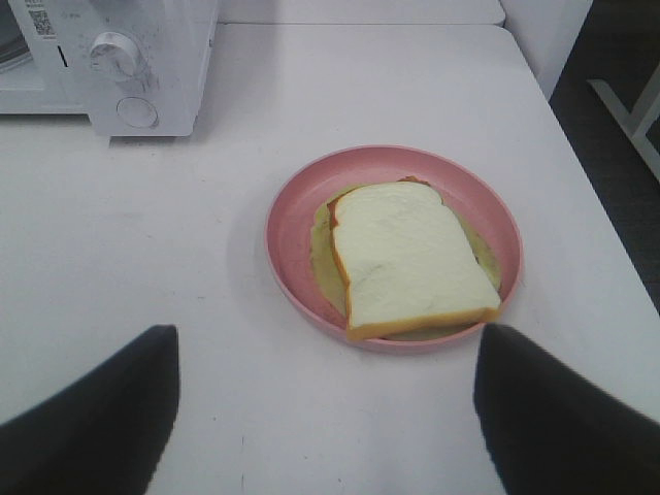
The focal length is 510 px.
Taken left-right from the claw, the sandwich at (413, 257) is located 66 mm right.
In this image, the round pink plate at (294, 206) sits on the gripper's left.
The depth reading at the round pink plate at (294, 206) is 460 mm.
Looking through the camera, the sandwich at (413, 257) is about 379 mm away.
